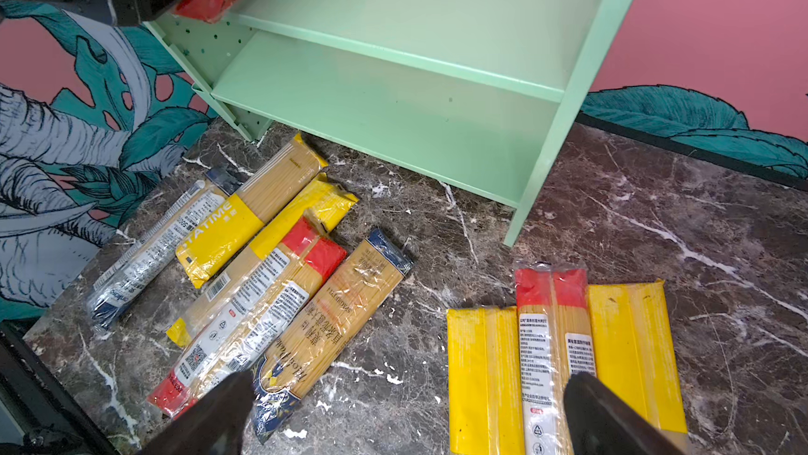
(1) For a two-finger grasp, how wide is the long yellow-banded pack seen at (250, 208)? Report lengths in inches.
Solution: 2.8 inches.
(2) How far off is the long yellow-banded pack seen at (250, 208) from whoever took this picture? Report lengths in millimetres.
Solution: 508 millimetres.
